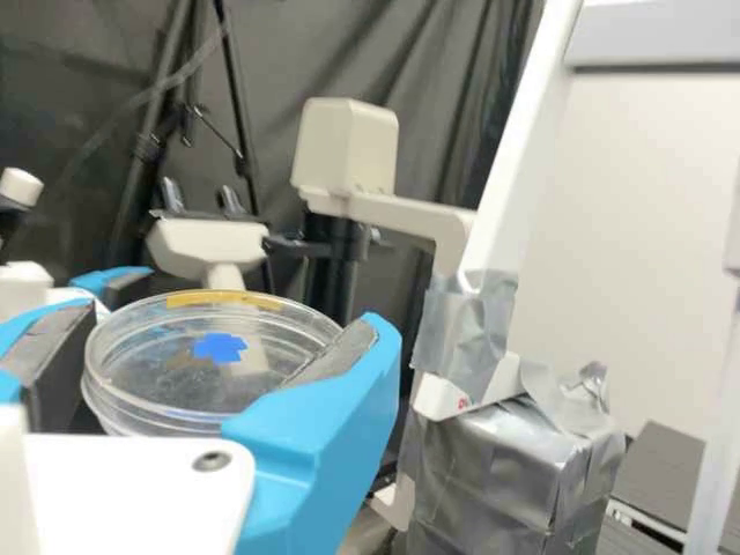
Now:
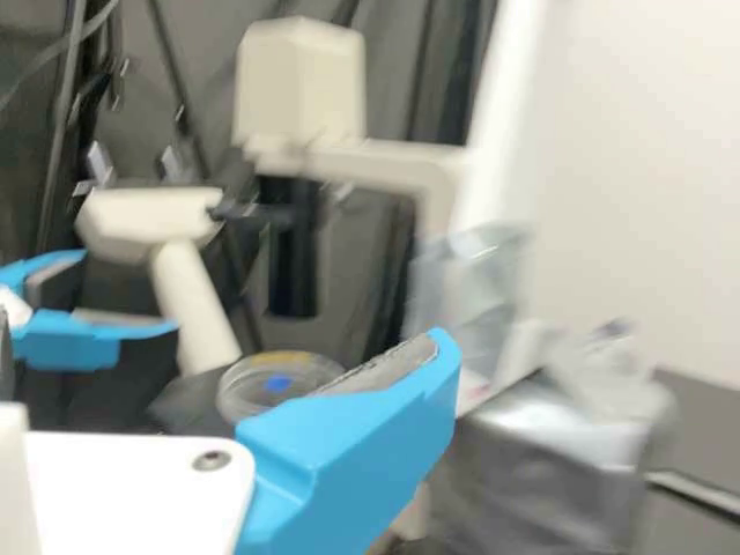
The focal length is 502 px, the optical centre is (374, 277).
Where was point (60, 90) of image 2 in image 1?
[142, 131]
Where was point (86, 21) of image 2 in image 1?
[169, 75]
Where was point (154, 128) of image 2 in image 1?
[215, 168]
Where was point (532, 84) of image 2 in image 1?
[520, 168]
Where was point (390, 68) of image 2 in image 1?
[427, 130]
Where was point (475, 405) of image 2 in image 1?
[458, 413]
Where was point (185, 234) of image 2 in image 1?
[236, 257]
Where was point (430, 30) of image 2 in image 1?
[467, 99]
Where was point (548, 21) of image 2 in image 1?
[535, 123]
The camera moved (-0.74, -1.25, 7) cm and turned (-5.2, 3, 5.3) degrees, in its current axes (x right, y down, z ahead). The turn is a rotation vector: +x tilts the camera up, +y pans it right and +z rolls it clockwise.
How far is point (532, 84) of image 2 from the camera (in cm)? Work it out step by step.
Match in image 1: (520, 168)
Lens distortion: small
Corrected for the turn = (520, 168) rotated by (5.2, -3, -5.3) degrees = (482, 109)
Shift in x = 482 - 532 = -50 px
Pixels from centre = 482 - 374 = 108 px
Depth = (focal length * move right - pixels from centre * move ahead) / shift = (502 * (-0.74) - 108 * 7) / (-50) = (-371.48 - 756) / (-50) = -1127.48 / (-50) = 22.5 cm
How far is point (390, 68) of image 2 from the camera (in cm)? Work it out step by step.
Match in image 1: (427, 130)
Lens distortion: small
Corrected for the turn = (427, 130) rotated by (5.2, -3, -5.3) degrees = (386, 76)
Shift in y = 76 - 68 = 8 px, too small to triangulate
Estimated depth ~ 102.5 cm
